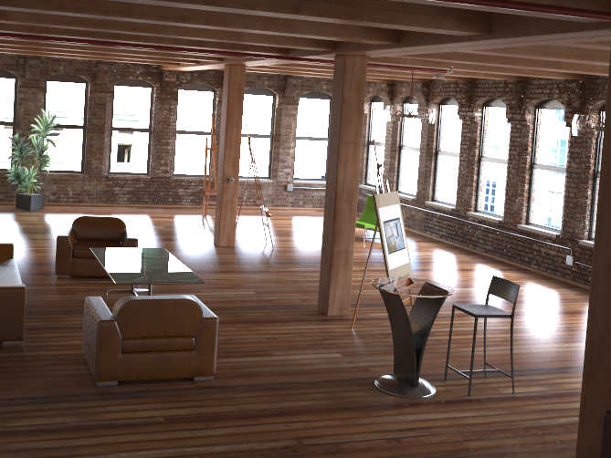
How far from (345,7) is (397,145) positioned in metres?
12.1

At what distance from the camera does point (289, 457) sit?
5835 millimetres

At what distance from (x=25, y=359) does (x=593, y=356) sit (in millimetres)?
4745

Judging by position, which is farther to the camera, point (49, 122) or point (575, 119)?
point (49, 122)

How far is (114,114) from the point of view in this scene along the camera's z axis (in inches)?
692

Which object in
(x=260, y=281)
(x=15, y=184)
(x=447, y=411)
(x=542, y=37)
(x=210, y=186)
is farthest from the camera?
(x=210, y=186)

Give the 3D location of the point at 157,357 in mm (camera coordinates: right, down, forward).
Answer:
(-1266, 1091, 6975)

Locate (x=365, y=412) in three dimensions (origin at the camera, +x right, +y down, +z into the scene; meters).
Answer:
(0.48, 1.48, 6.80)

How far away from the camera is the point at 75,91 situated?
56.2 feet

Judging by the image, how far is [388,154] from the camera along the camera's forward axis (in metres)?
18.1

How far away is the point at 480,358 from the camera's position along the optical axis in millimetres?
8606

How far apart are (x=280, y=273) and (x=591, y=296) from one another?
6.58m

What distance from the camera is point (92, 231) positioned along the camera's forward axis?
36.4 feet

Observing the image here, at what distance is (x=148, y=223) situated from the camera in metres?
15.6

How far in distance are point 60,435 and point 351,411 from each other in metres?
2.33

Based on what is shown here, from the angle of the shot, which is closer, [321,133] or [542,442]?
[542,442]

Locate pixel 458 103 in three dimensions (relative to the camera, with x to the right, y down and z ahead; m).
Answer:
(2.97, -2.46, 15.93)

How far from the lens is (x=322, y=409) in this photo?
6.80m

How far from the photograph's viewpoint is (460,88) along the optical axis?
15183 mm

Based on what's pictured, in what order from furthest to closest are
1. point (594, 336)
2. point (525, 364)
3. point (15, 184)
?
point (15, 184) > point (525, 364) > point (594, 336)

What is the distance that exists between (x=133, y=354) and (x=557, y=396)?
12.4 ft

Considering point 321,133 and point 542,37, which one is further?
point 321,133

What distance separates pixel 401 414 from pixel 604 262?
212cm
